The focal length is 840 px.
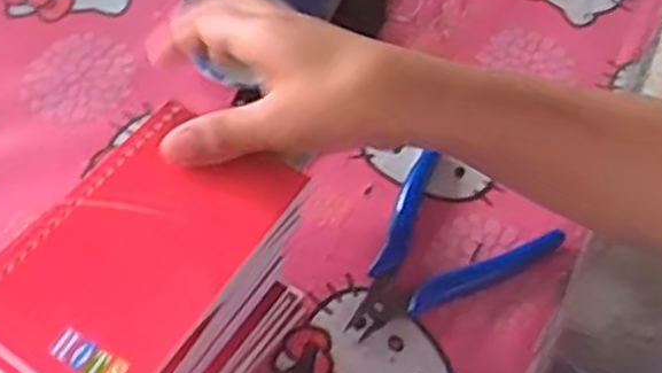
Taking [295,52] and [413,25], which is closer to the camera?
[295,52]

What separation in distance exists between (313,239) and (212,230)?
98 millimetres

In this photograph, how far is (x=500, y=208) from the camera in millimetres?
464

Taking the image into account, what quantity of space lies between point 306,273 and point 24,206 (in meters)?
0.151

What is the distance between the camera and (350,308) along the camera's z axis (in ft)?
1.397

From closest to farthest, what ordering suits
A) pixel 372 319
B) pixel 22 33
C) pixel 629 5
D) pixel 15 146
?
1. pixel 372 319
2. pixel 15 146
3. pixel 22 33
4. pixel 629 5

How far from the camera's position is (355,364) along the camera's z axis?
41.0cm

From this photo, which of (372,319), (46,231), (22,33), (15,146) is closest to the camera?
(46,231)

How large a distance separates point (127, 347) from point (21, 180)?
0.166 metres

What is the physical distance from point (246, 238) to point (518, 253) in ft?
0.518

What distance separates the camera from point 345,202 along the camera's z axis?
0.461 meters

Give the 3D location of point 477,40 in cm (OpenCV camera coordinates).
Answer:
(9.5, -9.4, 53.6)

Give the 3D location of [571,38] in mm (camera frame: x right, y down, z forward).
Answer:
(157, -97, 542)

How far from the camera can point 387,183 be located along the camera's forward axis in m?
0.469

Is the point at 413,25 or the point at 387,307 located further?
the point at 413,25

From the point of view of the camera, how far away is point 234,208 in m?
0.363

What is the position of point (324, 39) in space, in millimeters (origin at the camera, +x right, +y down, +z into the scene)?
(-3, -63, 357)

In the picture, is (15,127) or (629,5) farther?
(629,5)

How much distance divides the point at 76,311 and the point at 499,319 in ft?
0.682

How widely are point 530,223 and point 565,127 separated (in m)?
0.097

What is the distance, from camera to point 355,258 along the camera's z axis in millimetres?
441

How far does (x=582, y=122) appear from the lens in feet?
1.237

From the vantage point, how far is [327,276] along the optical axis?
0.435 metres
